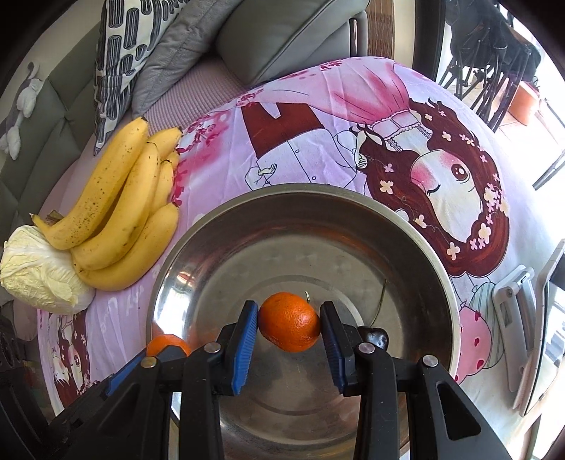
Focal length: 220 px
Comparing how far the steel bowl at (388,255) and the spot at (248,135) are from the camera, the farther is the spot at (248,135).
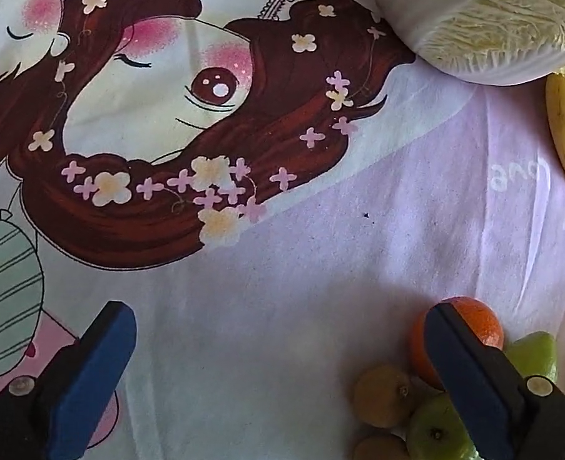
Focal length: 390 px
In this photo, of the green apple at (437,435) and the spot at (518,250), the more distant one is the spot at (518,250).
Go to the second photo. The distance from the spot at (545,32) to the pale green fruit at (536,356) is 137mm.
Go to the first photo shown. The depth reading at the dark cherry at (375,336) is 123mm.
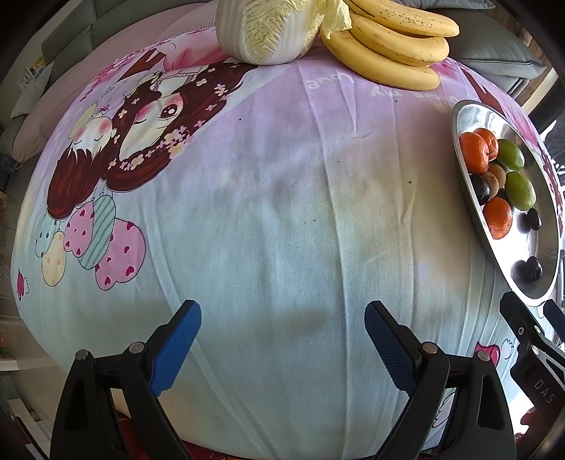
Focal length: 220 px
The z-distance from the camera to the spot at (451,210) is 135mm.
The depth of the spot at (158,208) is 149mm.
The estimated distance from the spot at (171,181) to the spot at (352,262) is 149mm.
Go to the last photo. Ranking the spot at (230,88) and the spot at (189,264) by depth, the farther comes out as the spot at (230,88).
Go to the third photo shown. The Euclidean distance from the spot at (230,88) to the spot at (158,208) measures 141mm.
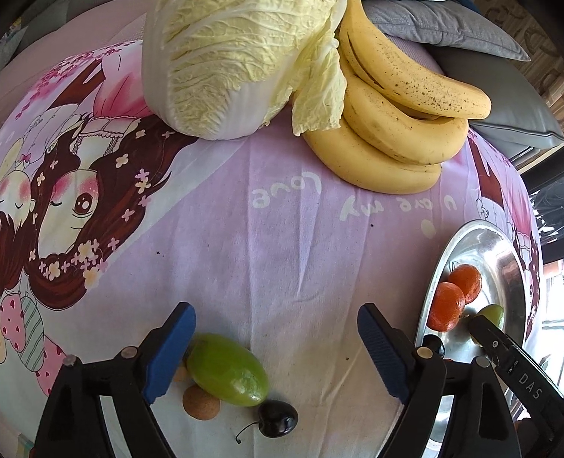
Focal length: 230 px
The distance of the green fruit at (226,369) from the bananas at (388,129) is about 175mm.
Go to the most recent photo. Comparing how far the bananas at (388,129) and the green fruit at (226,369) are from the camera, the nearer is the green fruit.
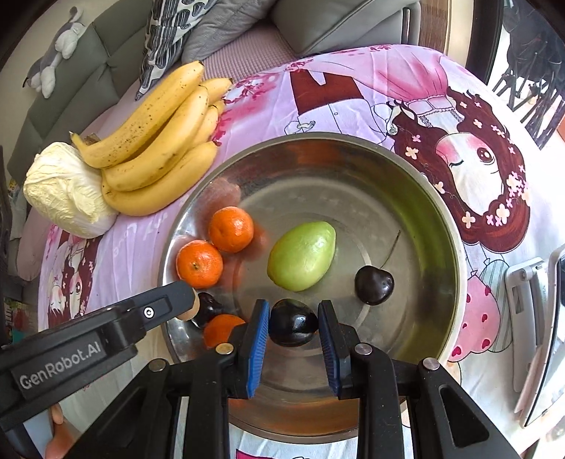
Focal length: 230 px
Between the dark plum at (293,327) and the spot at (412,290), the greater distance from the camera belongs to the spot at (412,290).
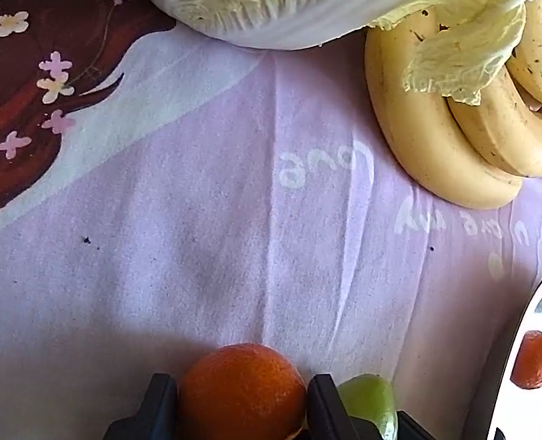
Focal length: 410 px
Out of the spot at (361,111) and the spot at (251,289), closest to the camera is the spot at (251,289).
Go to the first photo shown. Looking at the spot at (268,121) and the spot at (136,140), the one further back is the spot at (268,121).
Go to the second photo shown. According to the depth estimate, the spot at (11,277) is 129mm from the camera.
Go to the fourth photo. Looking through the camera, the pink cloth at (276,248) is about 150mm away.
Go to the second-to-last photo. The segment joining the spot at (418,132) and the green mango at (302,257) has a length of 167mm.
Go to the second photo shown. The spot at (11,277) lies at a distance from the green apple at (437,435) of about 176mm.
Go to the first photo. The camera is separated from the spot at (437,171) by 152mm.
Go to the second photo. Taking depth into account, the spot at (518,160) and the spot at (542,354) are 103mm apart.
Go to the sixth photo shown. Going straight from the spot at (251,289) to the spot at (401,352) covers 79mm.
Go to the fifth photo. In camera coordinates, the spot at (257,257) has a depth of 185mm.
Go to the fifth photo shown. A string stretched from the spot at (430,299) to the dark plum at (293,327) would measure 97mm.
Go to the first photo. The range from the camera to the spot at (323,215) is 156mm.
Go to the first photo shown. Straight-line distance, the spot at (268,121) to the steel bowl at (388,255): 196mm.
